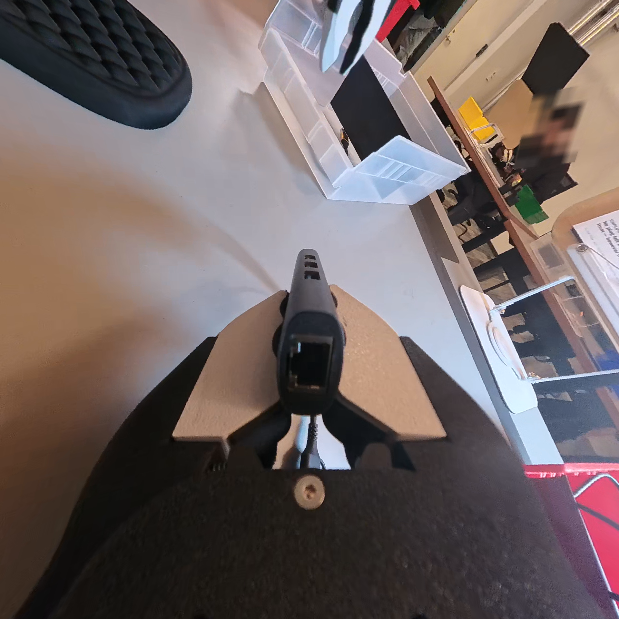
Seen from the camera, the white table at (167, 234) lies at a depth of 17.6cm.
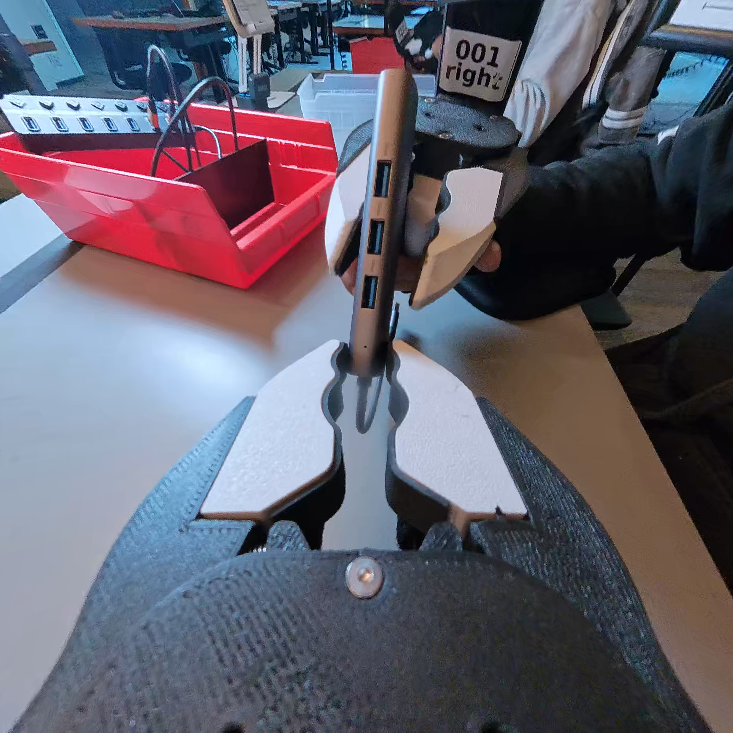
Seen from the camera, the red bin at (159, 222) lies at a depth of 28.0cm.
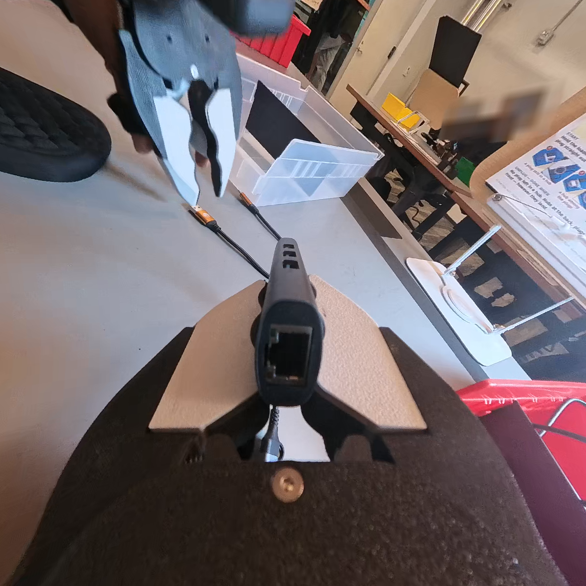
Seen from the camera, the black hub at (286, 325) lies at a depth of 5.8cm.
